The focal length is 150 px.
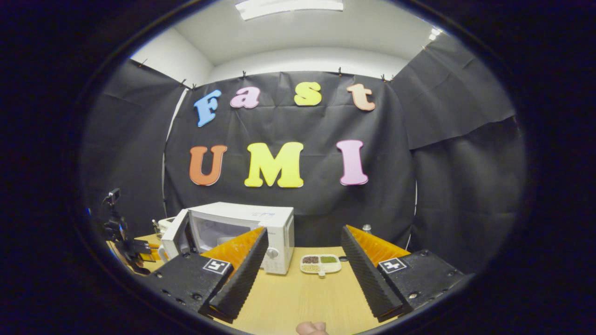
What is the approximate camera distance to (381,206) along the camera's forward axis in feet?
2.447

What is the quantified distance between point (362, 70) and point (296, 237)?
1.529 metres

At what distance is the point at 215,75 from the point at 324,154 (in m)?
1.226

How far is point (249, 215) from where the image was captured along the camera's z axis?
51.6 centimetres

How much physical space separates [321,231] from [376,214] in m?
0.338

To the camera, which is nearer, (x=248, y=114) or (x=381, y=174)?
(x=381, y=174)

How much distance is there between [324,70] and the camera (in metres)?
0.999

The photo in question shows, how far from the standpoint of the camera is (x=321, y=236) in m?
0.748

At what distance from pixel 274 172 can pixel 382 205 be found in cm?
66.7

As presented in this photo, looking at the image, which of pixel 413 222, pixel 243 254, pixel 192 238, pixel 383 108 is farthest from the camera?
pixel 383 108

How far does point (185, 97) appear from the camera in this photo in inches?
32.42

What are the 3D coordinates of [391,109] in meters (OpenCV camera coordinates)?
(0.649, -0.490, 0.812)

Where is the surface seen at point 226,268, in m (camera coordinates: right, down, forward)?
(-0.042, 0.064, 0.061)

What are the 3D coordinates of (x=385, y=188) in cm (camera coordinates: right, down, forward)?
(50.0, 11.9, 75.8)

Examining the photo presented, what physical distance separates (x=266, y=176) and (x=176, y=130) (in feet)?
2.772

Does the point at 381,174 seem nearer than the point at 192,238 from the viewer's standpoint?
No

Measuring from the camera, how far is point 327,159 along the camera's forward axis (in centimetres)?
82.2

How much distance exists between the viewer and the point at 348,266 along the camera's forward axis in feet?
1.508

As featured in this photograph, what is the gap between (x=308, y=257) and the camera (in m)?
0.557

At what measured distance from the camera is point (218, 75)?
0.893 m

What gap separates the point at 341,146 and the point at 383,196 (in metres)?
0.414

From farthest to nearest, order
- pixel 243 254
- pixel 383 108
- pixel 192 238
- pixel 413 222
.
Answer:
1. pixel 383 108
2. pixel 413 222
3. pixel 192 238
4. pixel 243 254

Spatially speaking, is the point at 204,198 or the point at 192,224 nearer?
the point at 192,224
